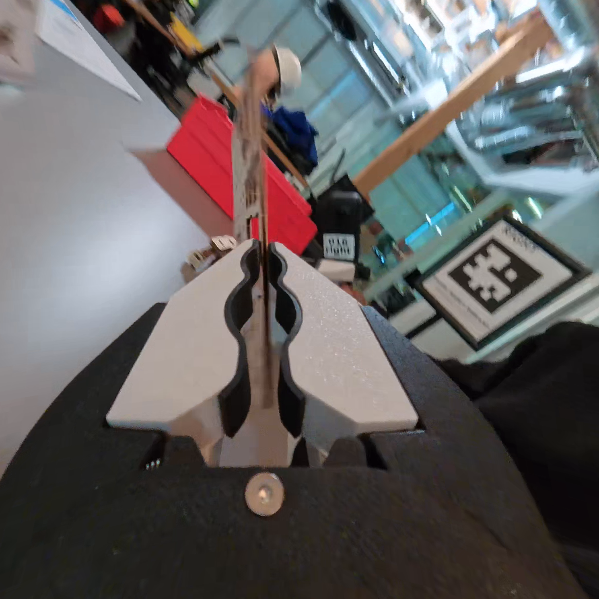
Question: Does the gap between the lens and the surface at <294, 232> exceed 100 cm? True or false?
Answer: False

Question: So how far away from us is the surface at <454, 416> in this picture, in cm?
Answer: About 7.1 cm

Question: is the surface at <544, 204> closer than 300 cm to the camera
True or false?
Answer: False

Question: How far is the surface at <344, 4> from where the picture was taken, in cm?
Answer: About 447.3 cm

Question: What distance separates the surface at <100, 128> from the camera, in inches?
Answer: About 13.8 in

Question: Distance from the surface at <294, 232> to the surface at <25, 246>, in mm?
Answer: About 412 mm

